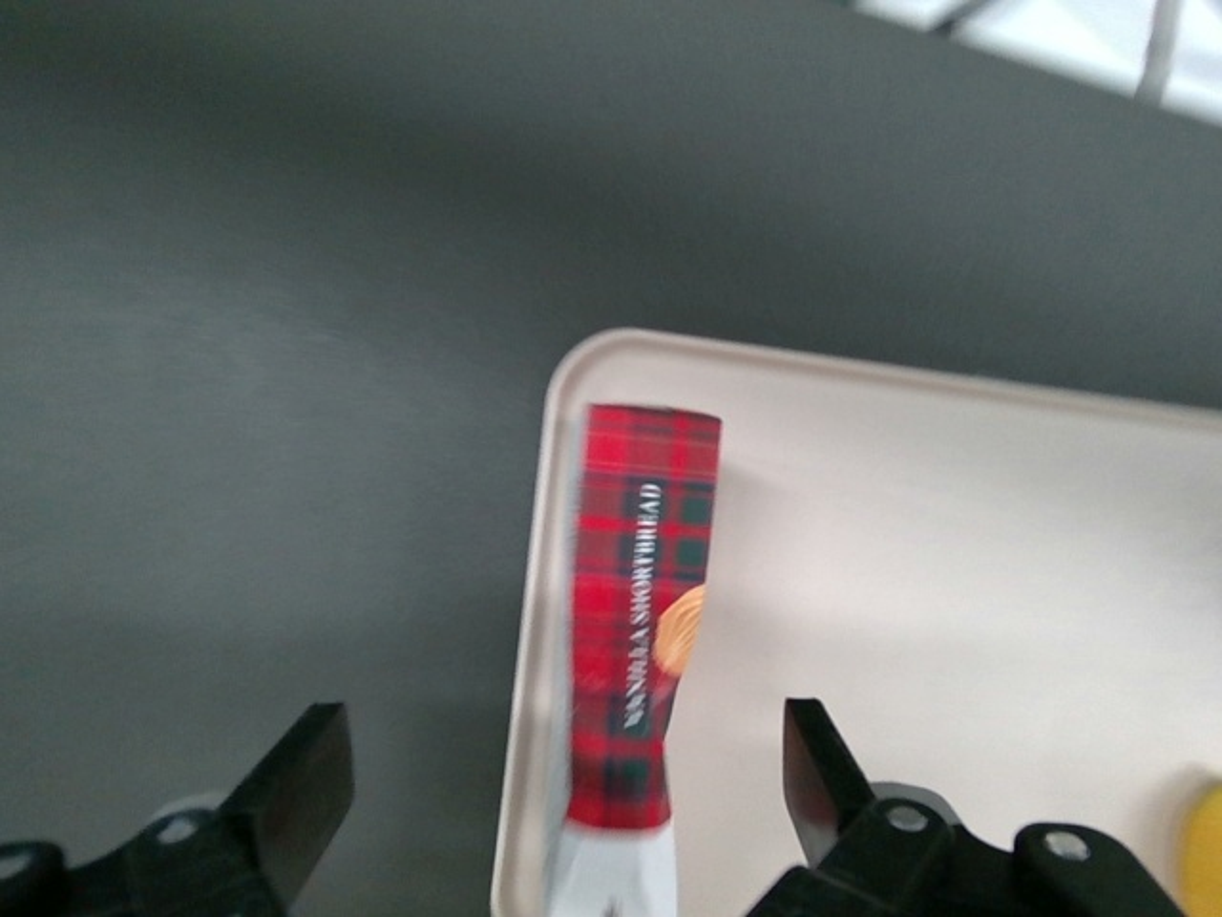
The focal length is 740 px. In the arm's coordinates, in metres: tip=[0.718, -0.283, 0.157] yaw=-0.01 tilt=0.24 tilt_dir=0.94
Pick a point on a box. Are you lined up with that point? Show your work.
Box: pixel (642, 621)
Going straight down, the gripper lands at: (536, 605)
Gap right in the image ≈ 0.027 m
Gap up in the image ≈ 0.009 m, after correcting for the viewing angle (in raw pixels, the point is below the landing spot)
Image right, in the arm's axes = (cos(yaw), sin(yaw)) = (cos(-0.01), sin(-0.01)) = (1.000, -0.010)
Image up, in the arm's axes = (-sin(yaw), cos(yaw)) = (0.010, 1.000)
Move = gap right * image right + gap up * image up = 0.027 * (1.000, -0.010) + 0.009 * (0.010, 1.000) = (0.027, 0.009) m
Goal = tip + move = (0.718, -0.283) + (0.027, 0.009) = (0.745, -0.274) m
Length of the move = sqrt(0.027^2 + 0.009^2) = 0.028 m
Lined up (within 0.02 m)? 0.028 >= 0.02, so no
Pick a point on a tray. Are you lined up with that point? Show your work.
Tray: pixel (953, 572)
Going straight down, the gripper lands at: (536, 605)
Gap right in the image ≈ 0.188 m
Gap up in the image ≈ 0.008 m
Image right, in the arm's axes = (cos(yaw), sin(yaw)) = (cos(-0.01), sin(-0.01)) = (1.000, -0.010)
Image up, in the arm's axes = (-sin(yaw), cos(yaw)) = (0.010, 1.000)
Move = gap right * image right + gap up * image up = 0.188 * (1.000, -0.010) + 0.008 * (0.010, 1.000) = (0.188, 0.006) m
Goal = tip + move = (0.718, -0.283) + (0.188, 0.006) = (0.906, -0.277) m
Length of the move = sqrt(0.188^2 + 0.006^2) = 0.188 m
Lined up (within 0.02 m)? 0.188 >= 0.02, so no
